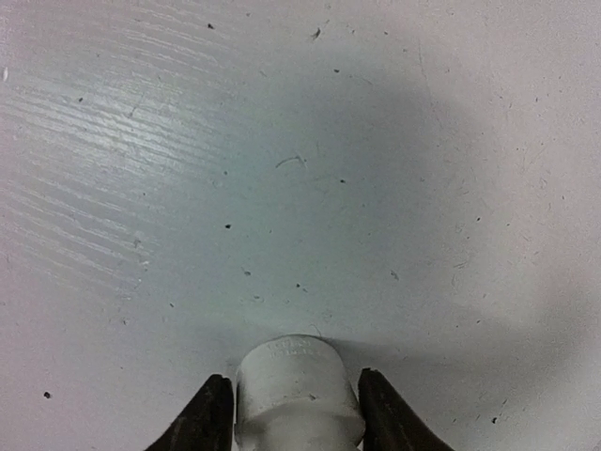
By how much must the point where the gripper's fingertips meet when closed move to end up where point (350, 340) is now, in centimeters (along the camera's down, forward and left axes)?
(-1.3, 0.8, -1.7)

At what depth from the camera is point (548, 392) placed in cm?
14.0

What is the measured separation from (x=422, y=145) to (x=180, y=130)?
6.8cm

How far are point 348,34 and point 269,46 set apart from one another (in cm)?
2.2

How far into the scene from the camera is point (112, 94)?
0.073 meters

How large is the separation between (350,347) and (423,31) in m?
0.103

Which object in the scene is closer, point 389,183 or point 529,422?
point 389,183

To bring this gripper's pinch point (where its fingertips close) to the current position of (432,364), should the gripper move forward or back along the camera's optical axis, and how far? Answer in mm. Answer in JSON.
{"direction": "forward", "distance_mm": 18}

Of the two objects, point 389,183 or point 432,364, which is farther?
point 432,364

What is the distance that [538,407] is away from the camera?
0.142 meters

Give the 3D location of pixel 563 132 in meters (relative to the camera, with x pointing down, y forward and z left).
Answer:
(-0.037, 0.094, -0.107)

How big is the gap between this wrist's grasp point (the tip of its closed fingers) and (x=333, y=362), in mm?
14

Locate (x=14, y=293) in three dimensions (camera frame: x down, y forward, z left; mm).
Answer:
(24, 82, 98)

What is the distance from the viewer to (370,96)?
8.2cm

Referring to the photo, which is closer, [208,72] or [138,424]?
[208,72]

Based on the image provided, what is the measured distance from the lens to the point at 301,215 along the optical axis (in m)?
0.089

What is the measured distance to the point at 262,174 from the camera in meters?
0.084

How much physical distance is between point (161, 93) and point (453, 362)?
0.459 feet

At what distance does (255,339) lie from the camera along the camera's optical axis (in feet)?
0.320

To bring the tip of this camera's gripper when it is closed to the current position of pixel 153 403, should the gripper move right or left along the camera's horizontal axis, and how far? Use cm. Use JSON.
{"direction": "left", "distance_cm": 5.4}

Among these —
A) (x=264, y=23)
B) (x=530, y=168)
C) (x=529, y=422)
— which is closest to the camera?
(x=264, y=23)

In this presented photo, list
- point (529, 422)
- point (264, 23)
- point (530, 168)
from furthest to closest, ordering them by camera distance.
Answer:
point (529, 422), point (530, 168), point (264, 23)

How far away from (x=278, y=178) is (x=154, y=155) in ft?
0.111

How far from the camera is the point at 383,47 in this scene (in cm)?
7.9

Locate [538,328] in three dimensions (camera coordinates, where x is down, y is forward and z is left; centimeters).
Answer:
(4.9, 11.9, -11.7)

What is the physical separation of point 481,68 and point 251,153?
0.078 metres

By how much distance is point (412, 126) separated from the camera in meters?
0.086
